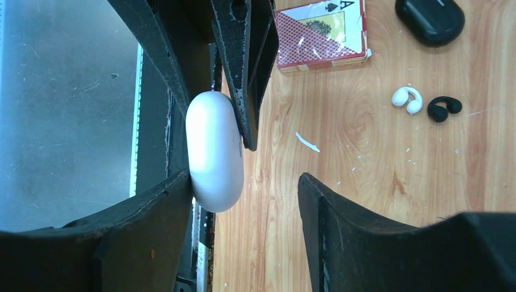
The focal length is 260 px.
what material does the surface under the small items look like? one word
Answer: wood
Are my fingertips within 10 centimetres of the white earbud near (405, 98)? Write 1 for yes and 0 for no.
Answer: 0
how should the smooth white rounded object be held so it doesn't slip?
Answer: grip it firmly around the middle
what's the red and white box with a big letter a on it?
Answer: a playing card box
